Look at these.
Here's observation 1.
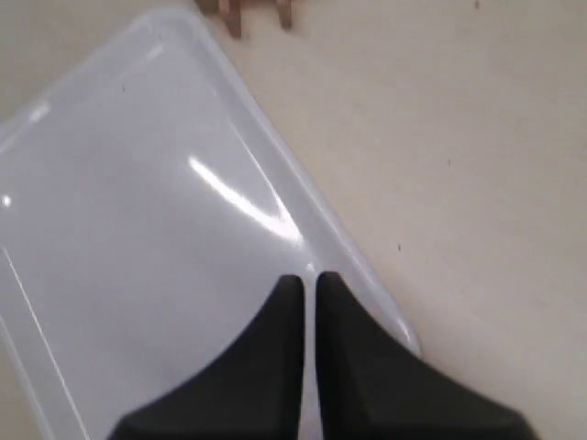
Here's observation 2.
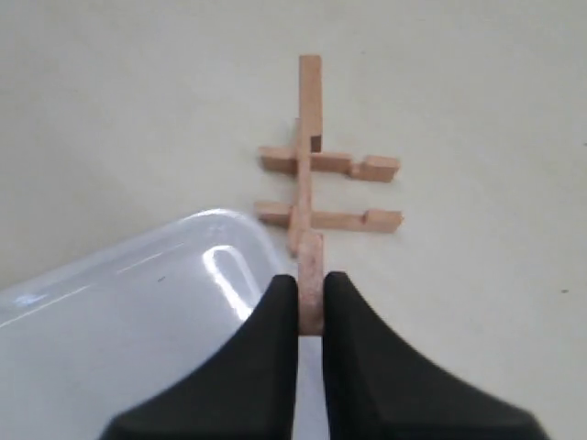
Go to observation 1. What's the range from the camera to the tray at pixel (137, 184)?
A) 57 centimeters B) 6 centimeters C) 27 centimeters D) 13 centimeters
C

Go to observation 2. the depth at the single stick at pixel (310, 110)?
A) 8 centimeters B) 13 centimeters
B

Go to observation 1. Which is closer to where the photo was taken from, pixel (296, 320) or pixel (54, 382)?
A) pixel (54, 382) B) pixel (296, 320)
B

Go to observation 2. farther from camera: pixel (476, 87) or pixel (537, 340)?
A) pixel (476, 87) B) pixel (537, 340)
A

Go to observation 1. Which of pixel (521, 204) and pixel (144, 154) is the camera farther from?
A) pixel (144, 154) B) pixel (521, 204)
A

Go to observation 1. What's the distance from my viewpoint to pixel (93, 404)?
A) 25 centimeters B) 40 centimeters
A

